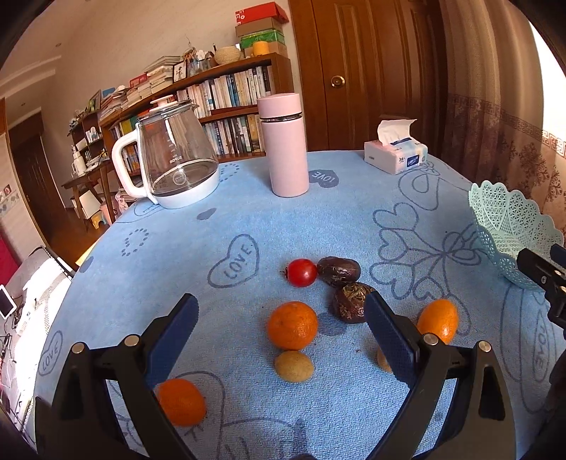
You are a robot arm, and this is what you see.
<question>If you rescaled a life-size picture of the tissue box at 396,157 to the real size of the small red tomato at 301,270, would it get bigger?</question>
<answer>no</answer>
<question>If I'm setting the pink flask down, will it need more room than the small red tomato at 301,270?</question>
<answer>yes</answer>
